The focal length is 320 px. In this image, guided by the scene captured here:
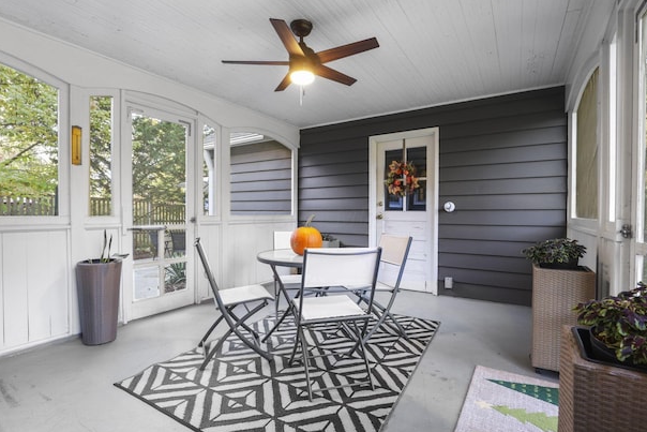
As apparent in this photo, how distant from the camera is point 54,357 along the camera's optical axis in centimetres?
246

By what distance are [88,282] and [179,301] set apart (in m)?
1.20

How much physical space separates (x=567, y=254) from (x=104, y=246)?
3781 millimetres

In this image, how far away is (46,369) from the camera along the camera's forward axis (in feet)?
7.44

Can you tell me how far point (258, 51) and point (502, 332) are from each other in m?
3.43

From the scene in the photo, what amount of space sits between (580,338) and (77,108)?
3790 millimetres

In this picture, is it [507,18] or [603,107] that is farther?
[507,18]

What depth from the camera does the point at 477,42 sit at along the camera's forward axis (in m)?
2.83

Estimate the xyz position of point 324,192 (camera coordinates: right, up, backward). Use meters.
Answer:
(0.01, 0.39, -5.35)

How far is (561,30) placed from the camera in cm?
263

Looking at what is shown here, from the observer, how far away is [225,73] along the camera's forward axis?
3445 millimetres

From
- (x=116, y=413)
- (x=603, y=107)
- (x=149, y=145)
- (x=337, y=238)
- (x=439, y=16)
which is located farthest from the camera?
(x=337, y=238)

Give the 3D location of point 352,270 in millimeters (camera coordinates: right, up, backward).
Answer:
(188, -350, -2080)

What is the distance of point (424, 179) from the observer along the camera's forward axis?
14.8 ft

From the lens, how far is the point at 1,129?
2.50 meters

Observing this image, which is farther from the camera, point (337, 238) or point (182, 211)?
point (337, 238)

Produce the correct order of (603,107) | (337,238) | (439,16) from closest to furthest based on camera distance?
1. (603,107)
2. (439,16)
3. (337,238)

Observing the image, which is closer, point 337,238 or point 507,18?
point 507,18

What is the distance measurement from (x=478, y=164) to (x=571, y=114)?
1034mm

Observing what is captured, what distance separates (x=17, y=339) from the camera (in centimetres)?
254

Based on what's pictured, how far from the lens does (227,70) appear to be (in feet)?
11.0

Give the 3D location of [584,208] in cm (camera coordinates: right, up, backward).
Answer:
(233, 7, -293)

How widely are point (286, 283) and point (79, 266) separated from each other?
1738 millimetres
